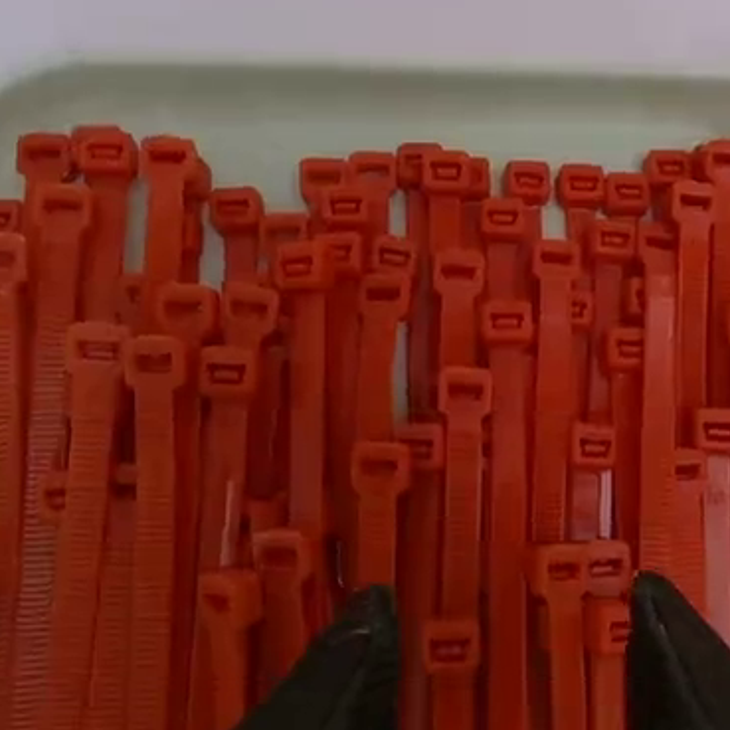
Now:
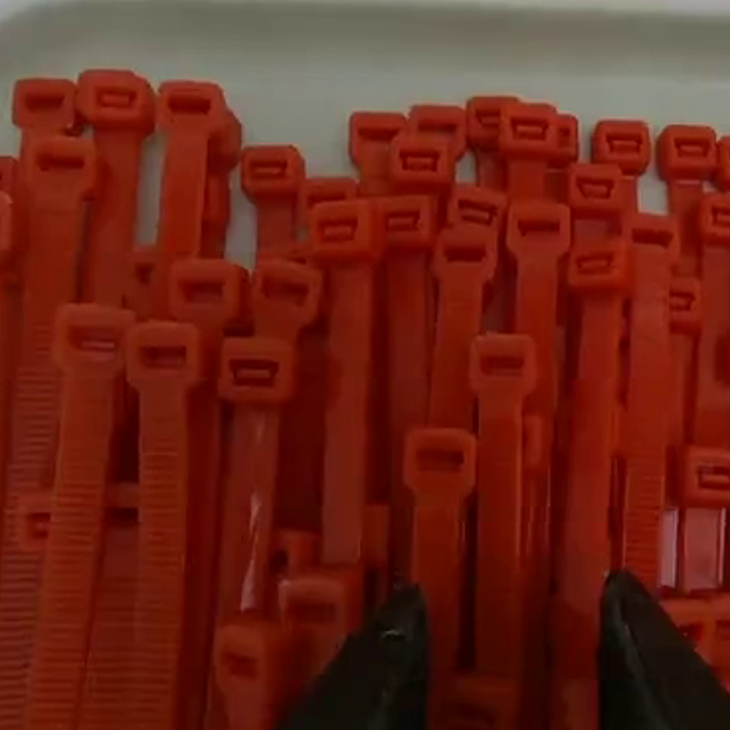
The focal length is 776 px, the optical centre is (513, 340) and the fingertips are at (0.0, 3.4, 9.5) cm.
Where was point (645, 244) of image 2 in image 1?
[550, 263]
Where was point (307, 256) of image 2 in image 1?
[268, 282]
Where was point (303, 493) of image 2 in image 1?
[268, 467]
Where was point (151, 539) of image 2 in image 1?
[147, 507]
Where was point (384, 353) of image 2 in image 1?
[332, 357]
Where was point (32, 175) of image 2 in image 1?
[39, 216]
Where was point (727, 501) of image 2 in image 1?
[603, 466]
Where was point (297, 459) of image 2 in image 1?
[263, 441]
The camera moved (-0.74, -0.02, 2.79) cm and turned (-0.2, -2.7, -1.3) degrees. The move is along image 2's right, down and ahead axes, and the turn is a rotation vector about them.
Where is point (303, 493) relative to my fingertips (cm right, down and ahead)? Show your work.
Match in image 1: (268, 467)
Lens distortion: small
With the camera's turn undone = (268, 467) rotated by (0.2, 2.7, 1.3) degrees = (305, 457)
Shift in y = 457 − 493 = -36 px
Pixels from centre = 457 − 340 = 117 px
Depth = (focal length × move down − pixels from centre × move ahead) ÷ shift = (776 × (-0.02) − 117 × 2.79) ÷ (-36) = (-15.52 − 326.43) ÷ (-36) = -341.95 ÷ (-36) = 9.5 cm
Right of the camera = (x − centre x) × depth ÷ focal length = (303 − 513) × 9.5 ÷ 776 = -2.6 cm
Down from the camera = (y − centre y) × depth ÷ focal length = (493 − 340) × 9.5 ÷ 776 = 1.9 cm
From the fingertips = (right, down, depth) − fingertips = (-2.6, 1.9, 9.5) − (0.0, 3.4, 9.5) = (-2.6, -1.5, 0.0) cm
Between the fingers? maybe
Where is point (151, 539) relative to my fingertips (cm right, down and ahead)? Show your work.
Match in image 1: (147, 507)
Lens distortion: small
With the camera's turn undone = (147, 507) rotated by (0.2, 2.7, 1.3) degrees = (187, 493)
Shift in y = 493 − 539 = -46 px
Pixels from centre = 493 − 340 = 153 px
Depth = (focal length × move down − pixels from centre × move ahead) ÷ shift = (776 × (-0.02) − 153 × 2.79) ÷ (-46) = (-15.52 − 426.87) ÷ (-46) = -442.39 ÷ (-46) = 9.6 cm
Right of the camera = (x − centre x) × depth ÷ focal length = (151 − 513) × 9.6 ÷ 776 = -4.5 cm
Down from the camera = (y − centre y) × depth ÷ focal length = (539 − 340) × 9.6 ÷ 776 = 2.5 cm
From the fingertips = (right, down, depth) − fingertips = (-4.5, 2.5, 9.6) − (0.0, 3.4, 9.5) = (-4.5, -0.9, 0.1) cm
Between the fingers? maybe
